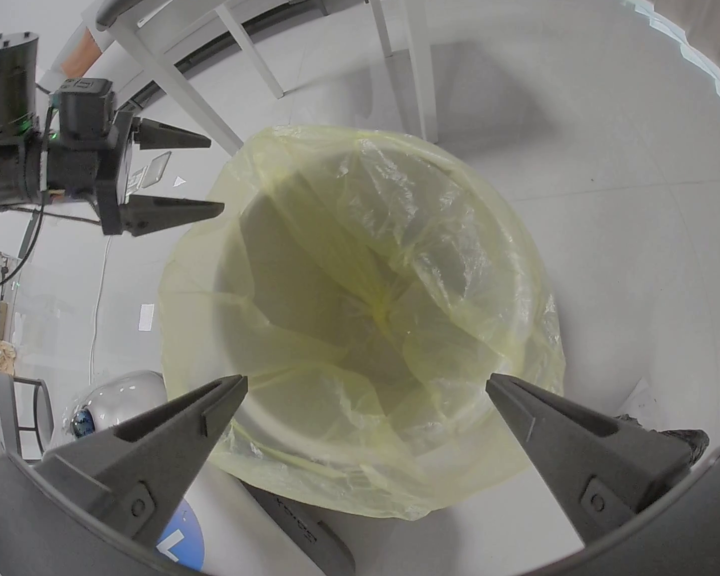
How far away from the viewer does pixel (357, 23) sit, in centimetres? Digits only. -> 63.3
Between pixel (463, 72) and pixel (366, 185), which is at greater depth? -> pixel (463, 72)
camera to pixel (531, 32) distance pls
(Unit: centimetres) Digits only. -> 43.0
